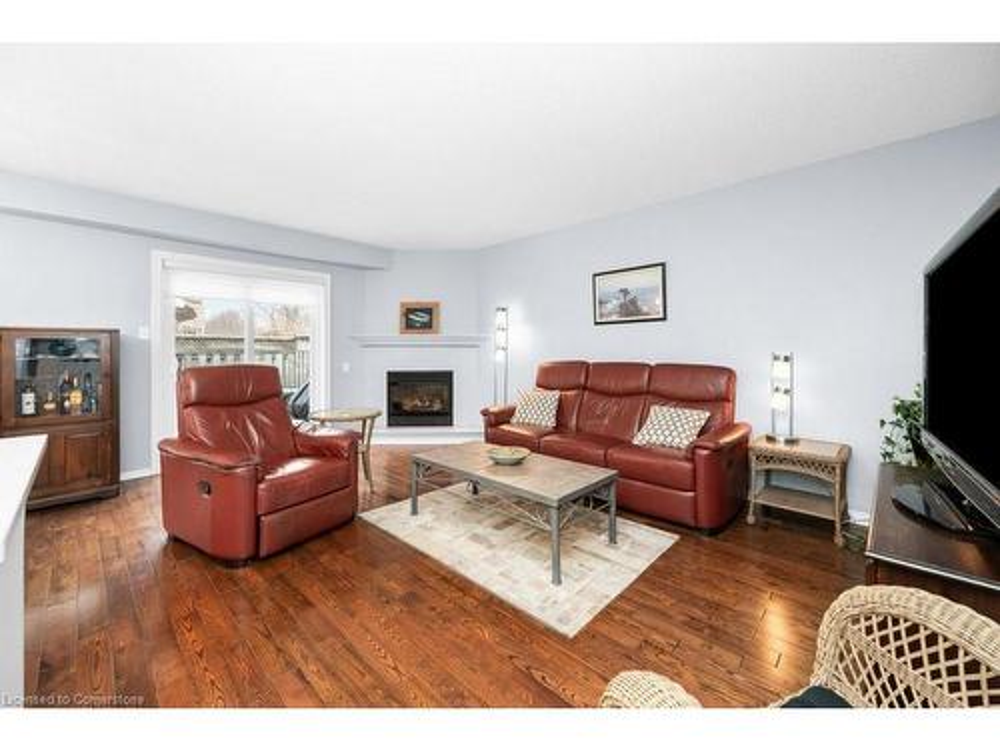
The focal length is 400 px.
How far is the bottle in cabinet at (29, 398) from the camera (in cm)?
285.4
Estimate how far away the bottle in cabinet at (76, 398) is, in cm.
304.9
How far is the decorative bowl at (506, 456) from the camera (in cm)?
253.5
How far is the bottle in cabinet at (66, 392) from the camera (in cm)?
302.2
